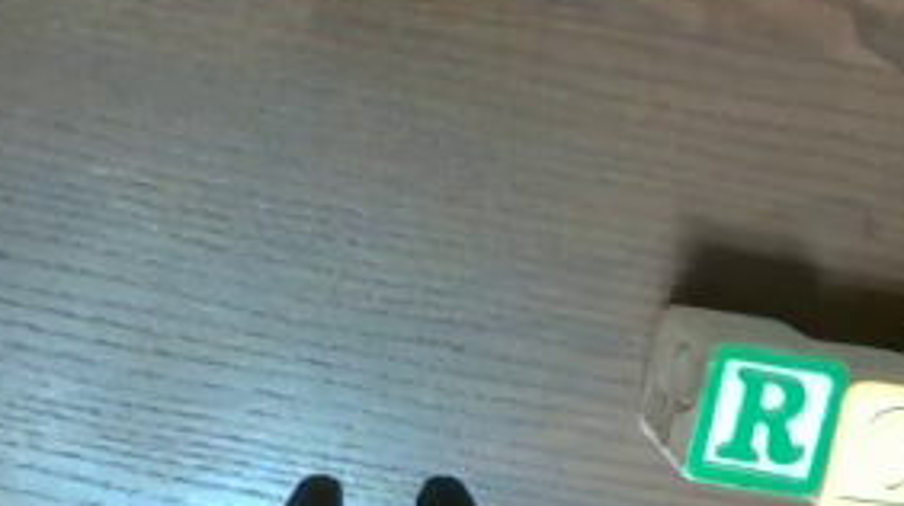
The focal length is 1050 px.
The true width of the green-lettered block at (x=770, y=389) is 3 centimetres.
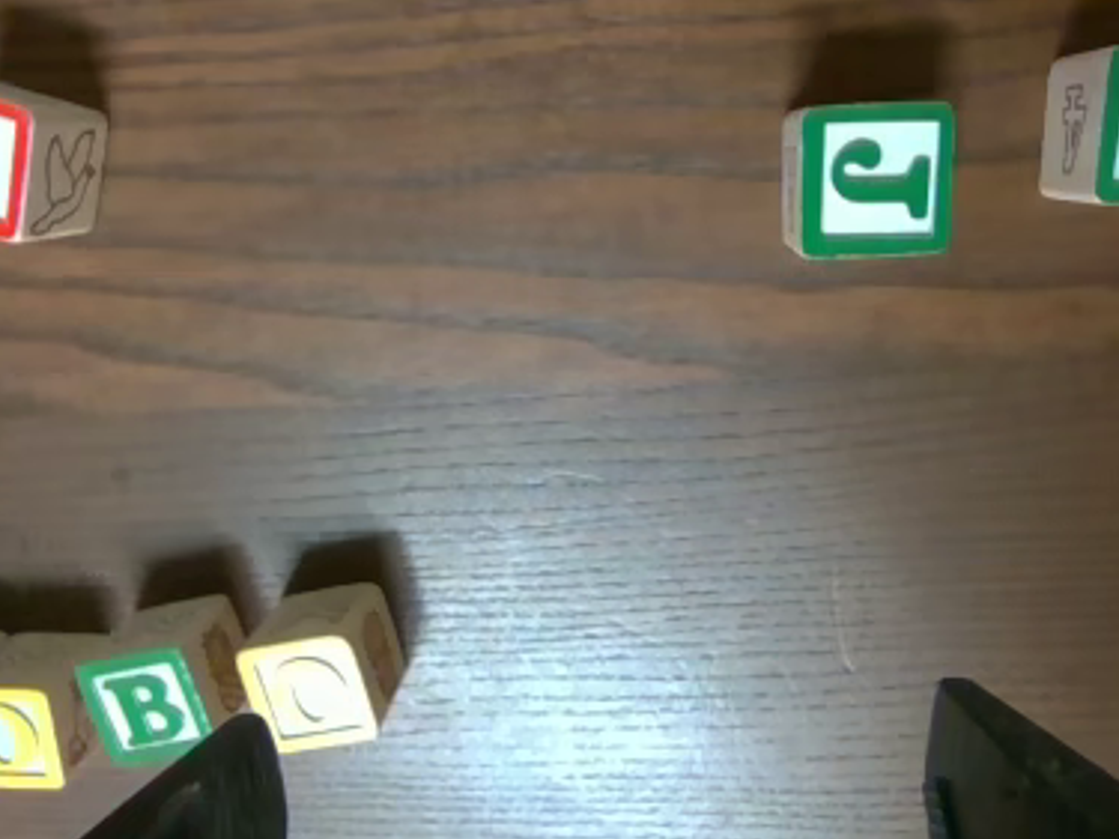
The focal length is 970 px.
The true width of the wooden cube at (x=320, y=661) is 4 centimetres.
